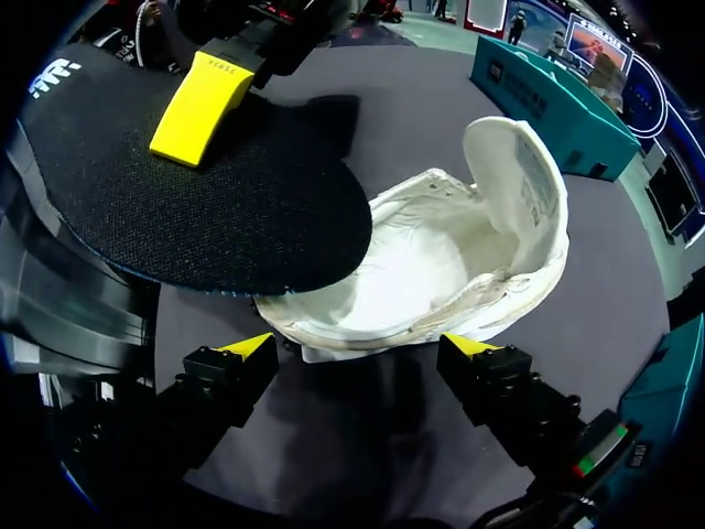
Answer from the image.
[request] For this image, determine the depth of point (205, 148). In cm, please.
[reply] 6.0
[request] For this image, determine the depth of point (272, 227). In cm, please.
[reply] 7.6
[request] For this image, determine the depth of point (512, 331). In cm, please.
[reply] 18.4
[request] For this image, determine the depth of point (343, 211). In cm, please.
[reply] 9.7
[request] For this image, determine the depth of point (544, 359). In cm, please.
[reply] 16.5
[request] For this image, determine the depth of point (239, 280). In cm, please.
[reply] 6.5
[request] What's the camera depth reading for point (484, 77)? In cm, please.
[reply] 37.8
